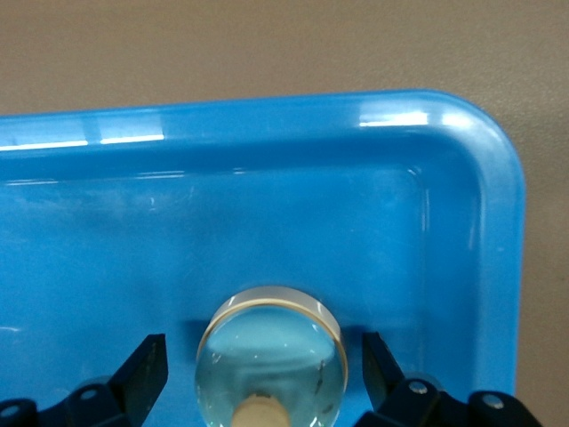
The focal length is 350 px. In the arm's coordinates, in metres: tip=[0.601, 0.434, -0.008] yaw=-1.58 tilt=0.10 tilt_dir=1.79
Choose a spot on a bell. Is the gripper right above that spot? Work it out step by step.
Bell: at (271, 356)
Spot straight below the gripper: (263, 340)
Gap right in the picture ≈ 0.010 m
Gap up in the picture ≈ 0.015 m (measured parallel to the ground, though from here the point appears below the landing spot)
Picture right, in the arm's axes = (cos(yaw), sin(yaw)) = (cos(-1.58), sin(-1.58)) = (-0.009, -1.000)
Picture up, in the arm's axes = (-sin(yaw), cos(yaw)) = (1.000, -0.009)
Move = gap right × picture right + gap up × picture up = 0.010 × (-0.009, -1.000) + 0.015 × (1.000, -0.009) = (0.015, -0.010) m
Goal = tip + move = (0.601, 0.434) + (0.015, -0.010) = (0.616, 0.424) m
Distance to move = √(0.015² + (-0.010)²) = 0.018 m
Lined up (within 0.02 m)? 0.018 < 0.02, so yes
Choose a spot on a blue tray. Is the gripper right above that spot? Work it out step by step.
Blue tray: at (267, 132)
Spot straight below the gripper: (263, 340)
Gap right in the picture ≈ 0.009 m
Gap up in the picture ≈ 0.092 m
Picture right, in the arm's axes = (cos(yaw), sin(yaw)) = (cos(-1.58), sin(-1.58)) = (-0.009, -1.000)
Picture up, in the arm's axes = (-sin(yaw), cos(yaw)) = (1.000, -0.009)
Move = gap right × picture right + gap up × picture up = 0.009 × (-0.009, -1.000) + 0.092 × (1.000, -0.009) = (0.092, -0.010) m
Goal = tip + move = (0.601, 0.434) + (0.092, -0.010) = (0.693, 0.424) m
Distance to move = √(0.092² + (-0.010)²) = 0.093 m
Lined up (within 0.02 m)? 0.093 ≥ 0.02, so no
